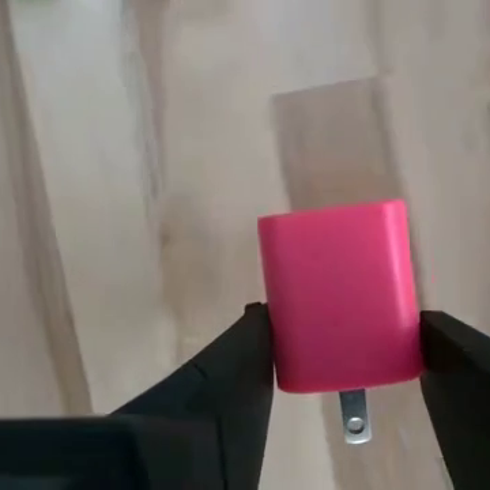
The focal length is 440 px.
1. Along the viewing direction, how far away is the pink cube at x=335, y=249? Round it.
I'd say 9 centimeters.
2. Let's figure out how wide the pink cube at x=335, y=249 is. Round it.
About 3 centimeters across.
